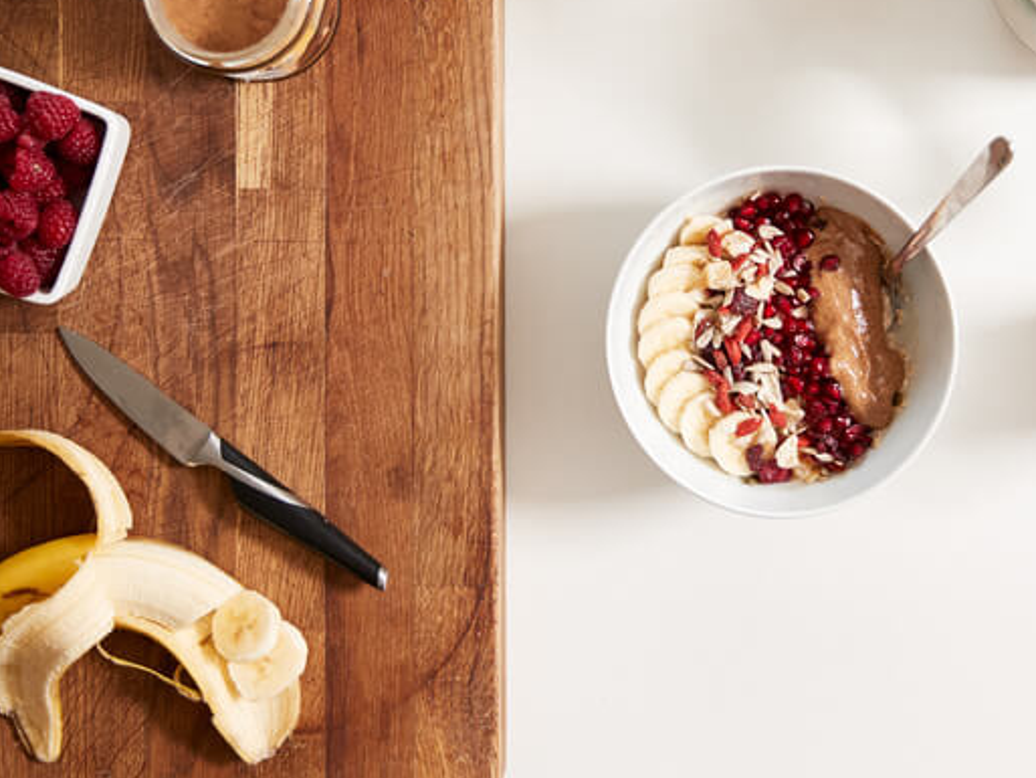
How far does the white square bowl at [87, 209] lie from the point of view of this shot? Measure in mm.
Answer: Its depth is about 621 millimetres.
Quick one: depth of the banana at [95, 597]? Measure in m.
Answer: It's 0.616 metres away.
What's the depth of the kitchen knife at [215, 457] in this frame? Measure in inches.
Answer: It's roughly 25.3 inches from the lens.
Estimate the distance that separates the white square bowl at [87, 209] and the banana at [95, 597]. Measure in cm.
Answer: Around 17.1 centimetres, point to point.
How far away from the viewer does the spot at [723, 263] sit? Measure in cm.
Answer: Estimated at 63.6 centimetres.
